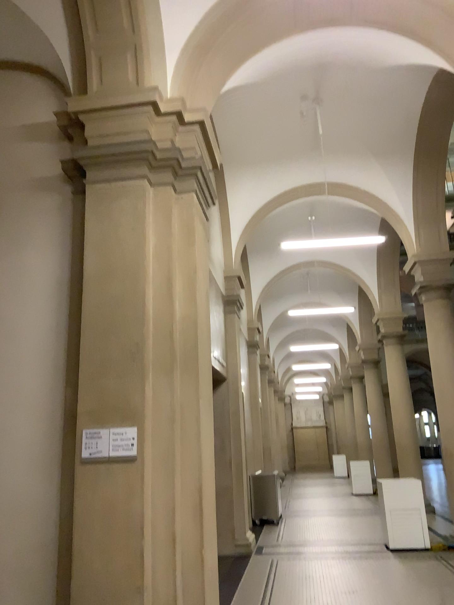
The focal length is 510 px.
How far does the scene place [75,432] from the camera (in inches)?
152

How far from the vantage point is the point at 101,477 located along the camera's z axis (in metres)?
3.76

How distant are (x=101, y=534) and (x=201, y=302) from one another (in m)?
2.07

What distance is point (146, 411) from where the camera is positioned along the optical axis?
3893 millimetres

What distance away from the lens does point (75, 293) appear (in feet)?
14.8

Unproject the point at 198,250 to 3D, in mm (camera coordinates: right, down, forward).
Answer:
(-279, -479, 4809)

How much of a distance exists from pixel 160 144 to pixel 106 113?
0.57 m

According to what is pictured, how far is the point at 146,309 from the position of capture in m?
4.12

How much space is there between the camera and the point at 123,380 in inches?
155

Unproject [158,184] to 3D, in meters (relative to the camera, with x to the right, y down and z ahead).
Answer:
(-0.62, -1.04, 4.50)

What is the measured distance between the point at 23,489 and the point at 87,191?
8.37ft

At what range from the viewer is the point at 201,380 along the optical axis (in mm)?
4391

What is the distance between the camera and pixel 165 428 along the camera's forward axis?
156 inches

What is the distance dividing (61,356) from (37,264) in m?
0.90

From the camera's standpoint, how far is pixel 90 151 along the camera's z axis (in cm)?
450

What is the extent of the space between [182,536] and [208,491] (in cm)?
38

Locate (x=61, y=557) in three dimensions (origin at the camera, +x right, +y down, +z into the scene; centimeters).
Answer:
(-122, 189, 372)

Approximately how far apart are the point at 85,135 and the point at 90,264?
1275 mm
